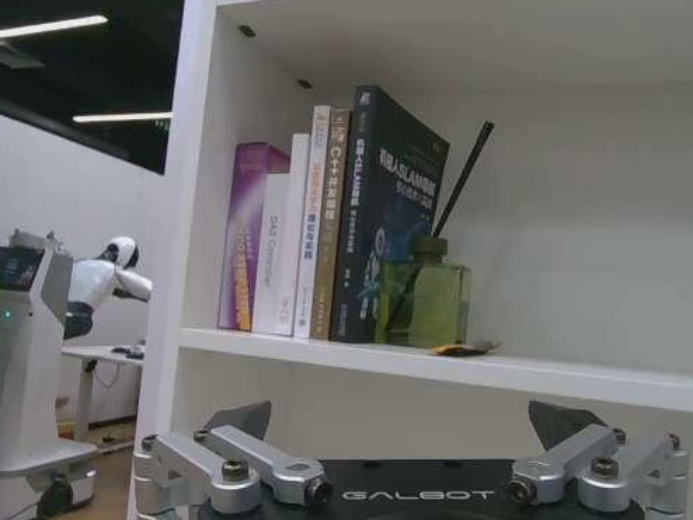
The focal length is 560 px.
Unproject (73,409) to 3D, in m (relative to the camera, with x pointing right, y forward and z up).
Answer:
(-1.857, 3.779, -1.025)

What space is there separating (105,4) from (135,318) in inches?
103.13

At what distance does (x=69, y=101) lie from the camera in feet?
24.006

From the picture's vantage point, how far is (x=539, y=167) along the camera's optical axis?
2.143 feet

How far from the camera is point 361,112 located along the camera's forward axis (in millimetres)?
548

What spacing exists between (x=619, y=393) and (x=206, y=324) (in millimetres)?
392

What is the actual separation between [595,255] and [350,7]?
1.234 ft

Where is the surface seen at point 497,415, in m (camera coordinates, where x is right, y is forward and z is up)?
(0.178, 0.637, -0.184)

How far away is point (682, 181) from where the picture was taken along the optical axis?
593 mm

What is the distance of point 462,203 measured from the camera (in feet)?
2.253

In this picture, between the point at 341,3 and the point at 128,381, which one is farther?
the point at 128,381

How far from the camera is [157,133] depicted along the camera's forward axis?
22.964 feet

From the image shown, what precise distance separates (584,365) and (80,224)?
165.08 inches

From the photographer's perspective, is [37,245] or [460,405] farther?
[37,245]

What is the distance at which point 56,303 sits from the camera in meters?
2.590

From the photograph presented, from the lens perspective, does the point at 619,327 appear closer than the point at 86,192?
Yes

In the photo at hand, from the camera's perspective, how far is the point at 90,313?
9.437 ft

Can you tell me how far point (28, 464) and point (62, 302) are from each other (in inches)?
28.85

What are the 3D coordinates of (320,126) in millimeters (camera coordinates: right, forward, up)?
(-26, 563, 134)

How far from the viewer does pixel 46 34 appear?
5948mm

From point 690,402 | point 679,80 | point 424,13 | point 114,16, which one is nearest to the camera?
point 690,402

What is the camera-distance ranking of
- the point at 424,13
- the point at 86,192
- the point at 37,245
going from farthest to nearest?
the point at 86,192 → the point at 37,245 → the point at 424,13

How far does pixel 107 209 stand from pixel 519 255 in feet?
13.848
